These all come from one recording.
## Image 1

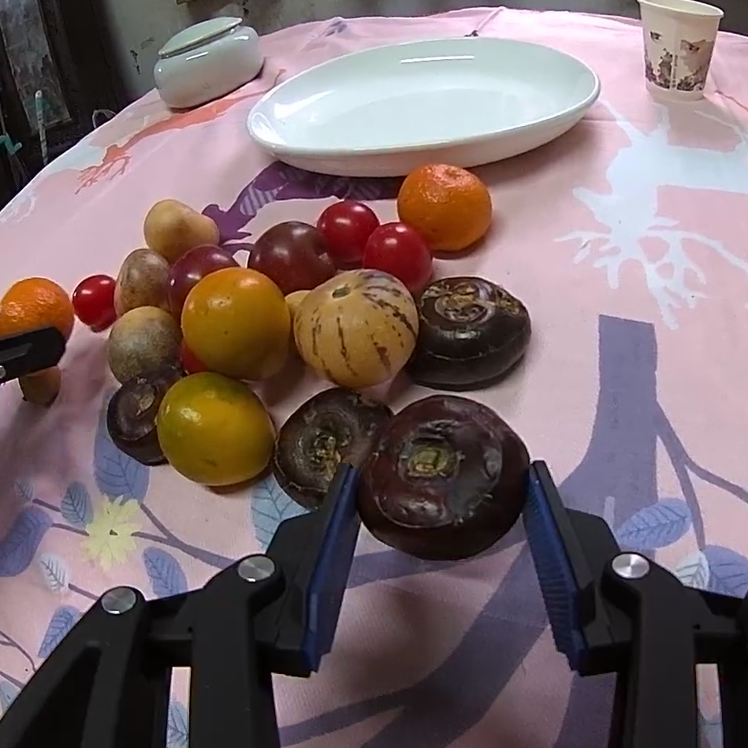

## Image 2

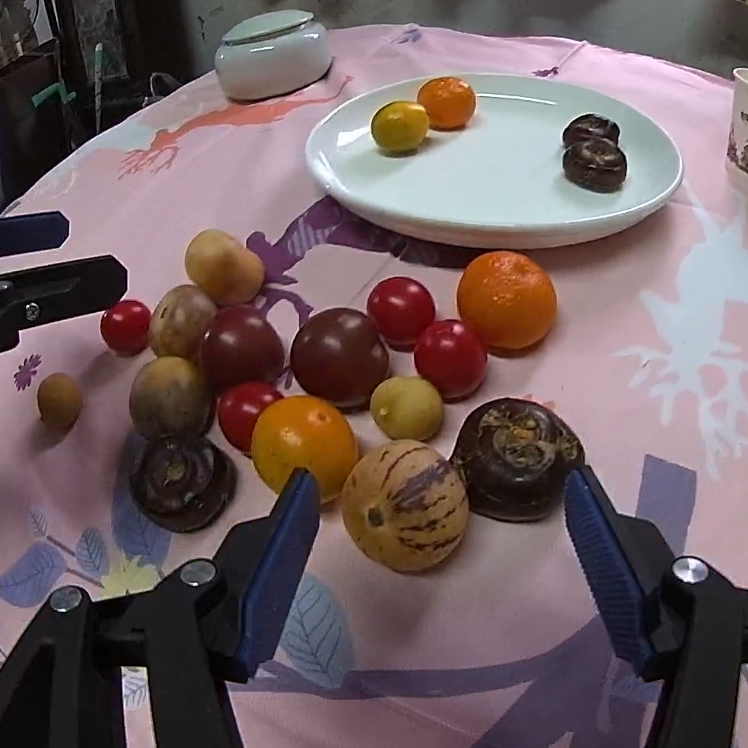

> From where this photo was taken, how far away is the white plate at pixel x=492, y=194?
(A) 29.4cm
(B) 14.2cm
(A) 29.4cm
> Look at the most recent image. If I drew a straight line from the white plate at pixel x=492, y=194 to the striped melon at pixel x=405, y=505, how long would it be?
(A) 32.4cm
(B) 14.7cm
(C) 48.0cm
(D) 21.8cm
(D) 21.8cm
